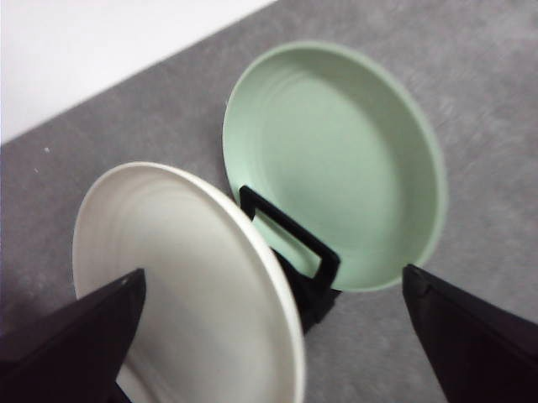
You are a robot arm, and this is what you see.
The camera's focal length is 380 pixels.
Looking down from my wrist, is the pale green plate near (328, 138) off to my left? Nope.
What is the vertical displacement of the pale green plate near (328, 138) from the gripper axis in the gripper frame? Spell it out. Up by one centimetre.
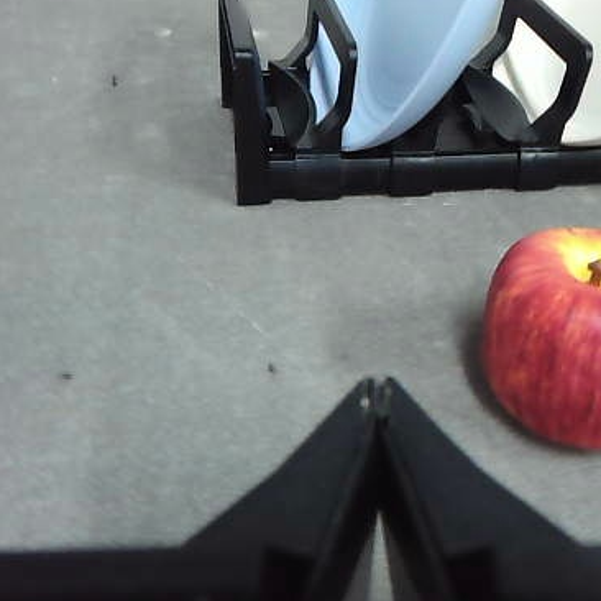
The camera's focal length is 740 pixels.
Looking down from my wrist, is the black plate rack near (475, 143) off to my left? Nope.
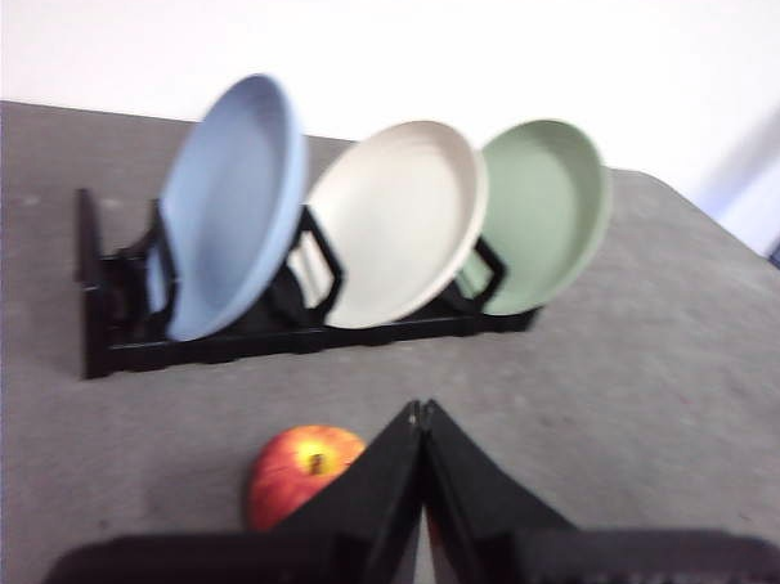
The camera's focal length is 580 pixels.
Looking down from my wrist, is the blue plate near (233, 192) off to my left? Yep.
